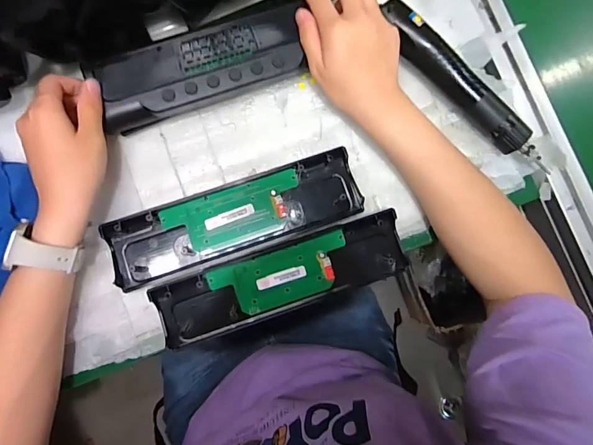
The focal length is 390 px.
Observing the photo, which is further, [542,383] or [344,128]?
[344,128]

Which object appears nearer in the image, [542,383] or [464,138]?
[542,383]

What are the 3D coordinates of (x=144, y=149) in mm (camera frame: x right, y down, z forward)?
(-155, -74, 393)

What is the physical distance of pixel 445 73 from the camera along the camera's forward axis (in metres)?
0.385

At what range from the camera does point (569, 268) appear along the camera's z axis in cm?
43.4

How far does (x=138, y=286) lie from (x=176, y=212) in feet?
0.263

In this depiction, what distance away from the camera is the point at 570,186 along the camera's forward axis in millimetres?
417

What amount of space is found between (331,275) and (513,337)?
160 mm

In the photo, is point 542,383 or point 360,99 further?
point 360,99

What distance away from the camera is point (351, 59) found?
34.2cm

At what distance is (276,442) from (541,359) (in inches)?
8.35

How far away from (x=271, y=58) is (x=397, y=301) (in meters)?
0.931

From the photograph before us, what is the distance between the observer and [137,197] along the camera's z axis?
388 mm

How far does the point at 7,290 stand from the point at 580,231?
552 millimetres

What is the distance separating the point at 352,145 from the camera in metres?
0.403

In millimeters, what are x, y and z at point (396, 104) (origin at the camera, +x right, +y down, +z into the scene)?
(91, -107, 351)

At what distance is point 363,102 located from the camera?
1.160ft

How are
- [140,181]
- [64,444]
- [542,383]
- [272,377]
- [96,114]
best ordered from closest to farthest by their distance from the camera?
[542,383]
[96,114]
[140,181]
[272,377]
[64,444]

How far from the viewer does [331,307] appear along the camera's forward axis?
22.73 inches

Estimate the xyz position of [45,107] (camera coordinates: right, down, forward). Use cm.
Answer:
(-20.4, -9.3, 31.4)

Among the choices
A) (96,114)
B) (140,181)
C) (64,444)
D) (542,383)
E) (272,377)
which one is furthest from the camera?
(64,444)

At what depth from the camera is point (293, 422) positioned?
12.61 inches

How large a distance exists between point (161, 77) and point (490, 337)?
14.91 inches
